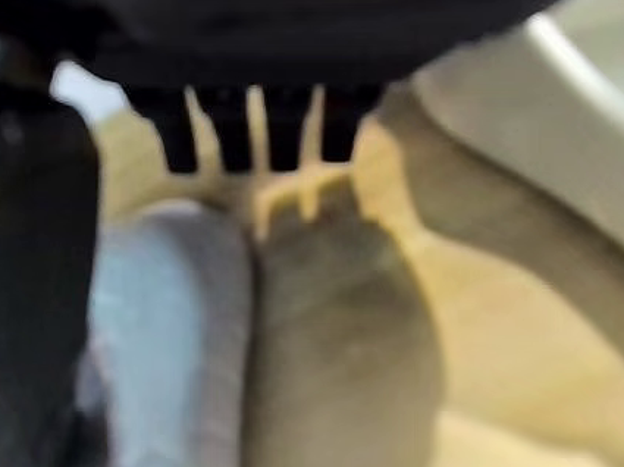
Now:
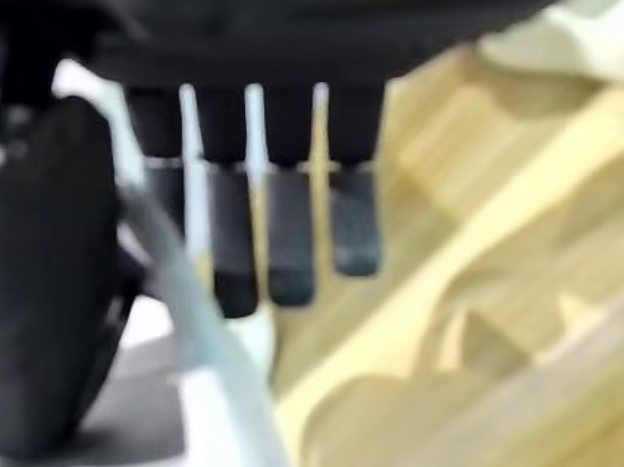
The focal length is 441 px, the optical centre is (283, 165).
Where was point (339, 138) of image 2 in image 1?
moved
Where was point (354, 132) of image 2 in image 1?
moved
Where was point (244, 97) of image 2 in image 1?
moved
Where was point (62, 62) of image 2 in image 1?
on the gripper
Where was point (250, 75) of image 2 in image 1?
on the gripper
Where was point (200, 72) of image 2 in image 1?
on the gripper
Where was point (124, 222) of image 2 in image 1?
moved
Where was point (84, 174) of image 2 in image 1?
on the gripper
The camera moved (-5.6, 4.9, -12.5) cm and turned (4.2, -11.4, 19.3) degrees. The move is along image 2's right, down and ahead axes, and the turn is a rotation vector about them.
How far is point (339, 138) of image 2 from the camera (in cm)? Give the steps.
Same point in image 1: it moved, so can't triangulate
Estimated depth ≈ 11.5 cm
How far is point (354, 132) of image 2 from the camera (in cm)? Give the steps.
Same point in image 1: it moved, so can't triangulate
Estimated depth ≈ 11.3 cm
